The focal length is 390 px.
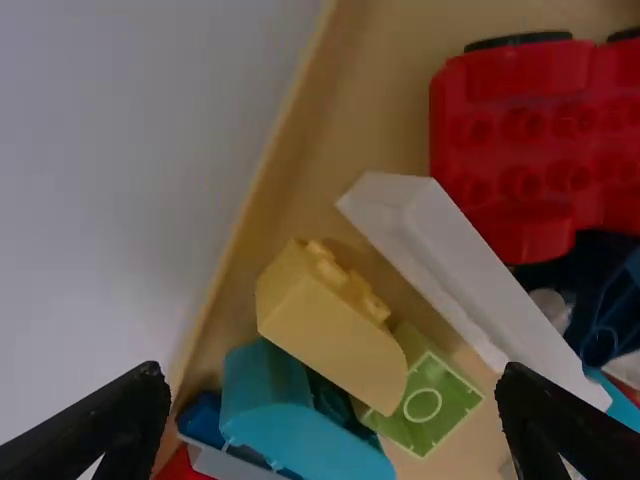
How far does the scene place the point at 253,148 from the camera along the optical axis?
0.374 feet

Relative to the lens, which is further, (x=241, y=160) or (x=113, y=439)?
(x=241, y=160)

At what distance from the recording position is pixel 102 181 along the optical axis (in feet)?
0.357

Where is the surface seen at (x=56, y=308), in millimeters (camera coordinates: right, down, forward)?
(-82, 20, 117)

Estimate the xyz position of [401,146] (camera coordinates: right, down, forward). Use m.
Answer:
(0.023, -0.030, 0.122)

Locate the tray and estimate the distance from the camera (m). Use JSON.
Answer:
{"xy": [381, 111], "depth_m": 0.117}

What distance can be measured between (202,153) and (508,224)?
8.8cm

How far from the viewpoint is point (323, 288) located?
0.097 metres

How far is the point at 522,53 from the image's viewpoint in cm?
9.4

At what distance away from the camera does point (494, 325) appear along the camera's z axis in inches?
3.91

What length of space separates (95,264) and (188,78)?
6.1 cm

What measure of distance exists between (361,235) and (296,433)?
6.2cm

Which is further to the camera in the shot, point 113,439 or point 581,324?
point 581,324

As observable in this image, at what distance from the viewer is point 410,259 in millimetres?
99

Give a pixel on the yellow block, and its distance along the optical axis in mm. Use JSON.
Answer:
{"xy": [330, 330], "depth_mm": 101}

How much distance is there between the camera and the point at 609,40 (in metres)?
0.118

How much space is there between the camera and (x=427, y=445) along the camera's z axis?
13.1cm

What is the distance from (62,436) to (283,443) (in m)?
0.063
